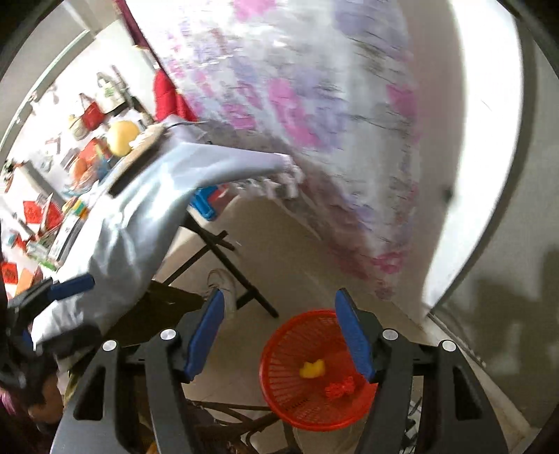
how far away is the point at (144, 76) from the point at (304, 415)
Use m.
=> 2.856 m.
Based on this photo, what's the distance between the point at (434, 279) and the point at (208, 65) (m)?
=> 0.641 m.
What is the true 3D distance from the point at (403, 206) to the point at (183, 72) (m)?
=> 0.715 m.
